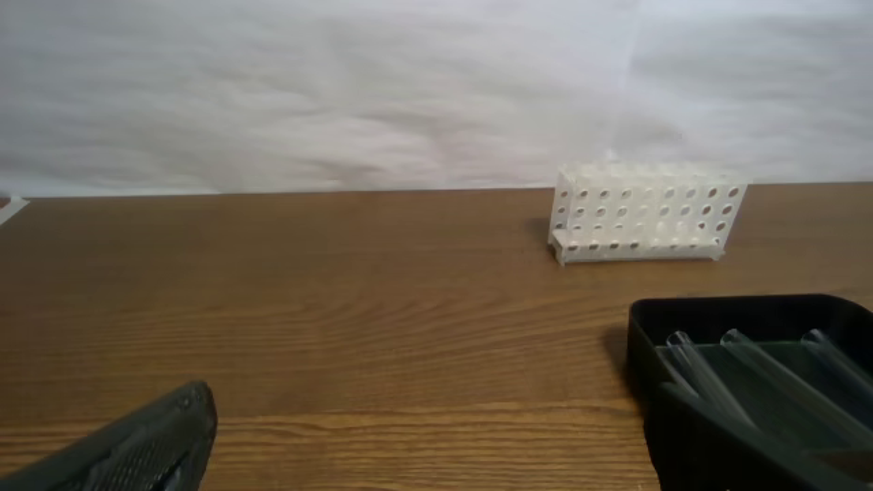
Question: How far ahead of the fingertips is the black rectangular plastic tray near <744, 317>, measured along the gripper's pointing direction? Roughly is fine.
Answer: about 0.23 m

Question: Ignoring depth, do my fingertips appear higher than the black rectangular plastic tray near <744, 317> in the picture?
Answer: no

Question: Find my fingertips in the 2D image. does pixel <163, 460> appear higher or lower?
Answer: lower

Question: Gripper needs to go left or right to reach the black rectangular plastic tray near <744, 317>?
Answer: right

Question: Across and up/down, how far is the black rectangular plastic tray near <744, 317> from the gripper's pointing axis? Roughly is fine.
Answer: right by 0.24 m / down by 0.13 m

